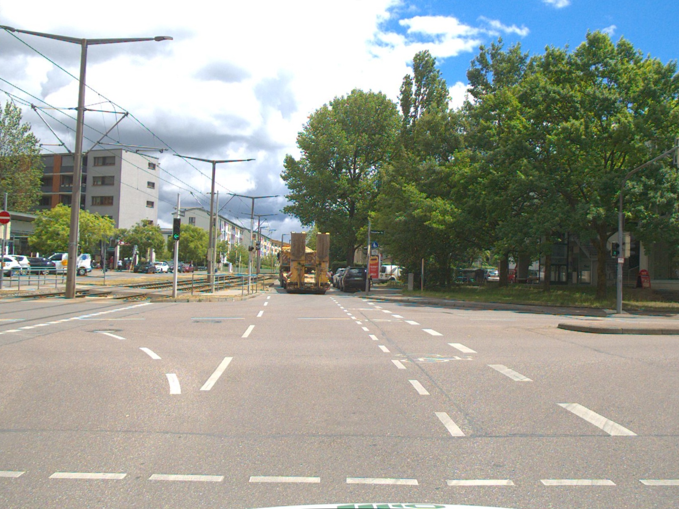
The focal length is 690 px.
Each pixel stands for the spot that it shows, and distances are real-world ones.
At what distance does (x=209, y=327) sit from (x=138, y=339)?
10.4ft

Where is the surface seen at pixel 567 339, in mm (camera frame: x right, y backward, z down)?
(4836, -14437, 1728)

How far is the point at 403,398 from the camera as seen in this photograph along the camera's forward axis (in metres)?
7.87

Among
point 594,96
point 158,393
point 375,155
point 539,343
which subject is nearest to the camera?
point 158,393

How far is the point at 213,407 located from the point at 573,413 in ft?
12.4

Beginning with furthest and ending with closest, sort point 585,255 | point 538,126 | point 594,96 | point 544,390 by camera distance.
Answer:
point 585,255, point 538,126, point 594,96, point 544,390

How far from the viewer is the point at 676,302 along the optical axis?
33440 millimetres

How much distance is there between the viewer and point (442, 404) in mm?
7500

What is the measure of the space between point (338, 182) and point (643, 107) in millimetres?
47417

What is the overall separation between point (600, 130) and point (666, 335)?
22178 mm

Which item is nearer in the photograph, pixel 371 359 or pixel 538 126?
pixel 371 359

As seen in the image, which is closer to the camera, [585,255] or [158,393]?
[158,393]

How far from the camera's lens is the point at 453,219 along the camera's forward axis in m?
37.0

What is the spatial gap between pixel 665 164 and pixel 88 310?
74.8 ft

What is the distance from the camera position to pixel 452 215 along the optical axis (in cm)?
3752

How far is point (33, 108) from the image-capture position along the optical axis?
87.7 ft

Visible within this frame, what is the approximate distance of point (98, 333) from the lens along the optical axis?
14.9m

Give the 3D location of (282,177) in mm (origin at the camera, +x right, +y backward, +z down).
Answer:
(-6585, -79728, -8560)

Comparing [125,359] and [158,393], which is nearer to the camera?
[158,393]

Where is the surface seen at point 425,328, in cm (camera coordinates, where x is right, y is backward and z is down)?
(208, -1654, 171)

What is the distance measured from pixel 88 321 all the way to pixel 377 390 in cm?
1142

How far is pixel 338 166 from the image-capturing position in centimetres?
7973

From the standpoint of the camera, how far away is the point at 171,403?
7309 mm
